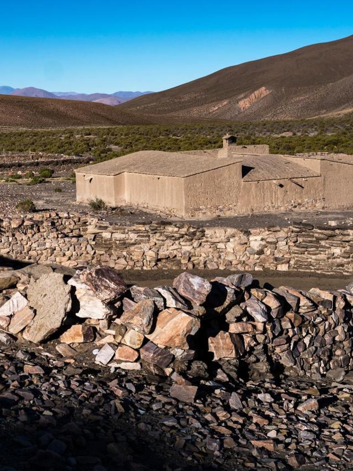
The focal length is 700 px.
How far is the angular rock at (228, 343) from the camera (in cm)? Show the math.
Opposite edges: (208, 345), (243, 345)
True span ≈ 35.2 cm
Apparent span = 243 - 208 = 35 px
Distance = focal length * true span / apparent span = 700 * 35.2 / 35 = 704.0 cm
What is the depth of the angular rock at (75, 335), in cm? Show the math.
Opposite edges: (59, 338), (95, 335)
True span ≈ 35.8 cm
Apparent span = sqrt((95 - 59)^2 + (338 - 335)^2) = 36 px
Distance = focal length * true span / apparent span = 700 * 35.8 / 36 = 696.1 cm
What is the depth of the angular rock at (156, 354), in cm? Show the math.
Opposite edges: (140, 348), (170, 363)
True span ≈ 31.3 cm
Apparent span = sqrt((170 - 140)^2 + (363 - 348)^2) = 34 px
Distance = focal length * true span / apparent span = 700 * 31.3 / 34 = 644.4 cm
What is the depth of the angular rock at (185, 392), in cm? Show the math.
Opposite edges: (169, 390), (195, 395)
True span ≈ 22.8 cm
Apparent span = sqrt((195 - 169)^2 + (395 - 390)^2) = 26 px
Distance = focal length * true span / apparent span = 700 * 22.8 / 26 = 613.8 cm
